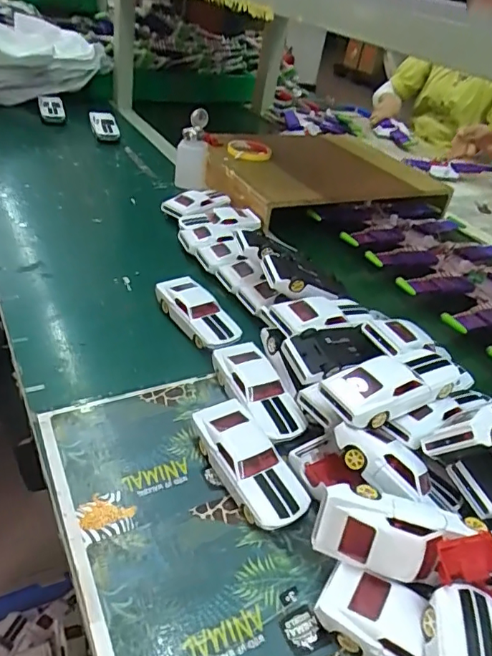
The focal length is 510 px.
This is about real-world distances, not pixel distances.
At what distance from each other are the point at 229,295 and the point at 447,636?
1.499 feet

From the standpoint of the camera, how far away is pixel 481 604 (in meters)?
0.336

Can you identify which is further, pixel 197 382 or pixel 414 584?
pixel 197 382

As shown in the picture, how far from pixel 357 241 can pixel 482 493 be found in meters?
0.506

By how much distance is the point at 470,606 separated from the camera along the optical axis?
0.332 meters

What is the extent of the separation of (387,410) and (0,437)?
115.2cm

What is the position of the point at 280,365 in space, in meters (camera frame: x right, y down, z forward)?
(0.037, 0.041, 0.547)

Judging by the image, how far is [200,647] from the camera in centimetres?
34.1

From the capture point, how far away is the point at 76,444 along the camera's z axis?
464 mm

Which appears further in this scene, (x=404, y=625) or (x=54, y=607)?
(x=54, y=607)

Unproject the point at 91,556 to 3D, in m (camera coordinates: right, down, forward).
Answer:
(-0.116, 0.172, 0.381)

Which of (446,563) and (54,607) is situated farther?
(54,607)

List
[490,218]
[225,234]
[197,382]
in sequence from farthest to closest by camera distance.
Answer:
[490,218] > [225,234] > [197,382]

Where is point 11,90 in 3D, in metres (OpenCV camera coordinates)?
(-0.595, -0.603, 1.285)

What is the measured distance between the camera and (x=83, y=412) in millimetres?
494

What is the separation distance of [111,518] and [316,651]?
18.2 centimetres

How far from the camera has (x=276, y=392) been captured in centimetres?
51.3

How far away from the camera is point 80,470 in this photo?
1.444 ft

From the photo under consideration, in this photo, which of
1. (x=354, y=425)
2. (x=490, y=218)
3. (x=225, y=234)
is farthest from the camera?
(x=490, y=218)

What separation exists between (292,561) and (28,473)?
1037mm

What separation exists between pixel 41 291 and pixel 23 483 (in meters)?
0.775

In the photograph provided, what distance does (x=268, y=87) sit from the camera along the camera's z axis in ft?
4.649

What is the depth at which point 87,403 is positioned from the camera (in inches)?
19.83
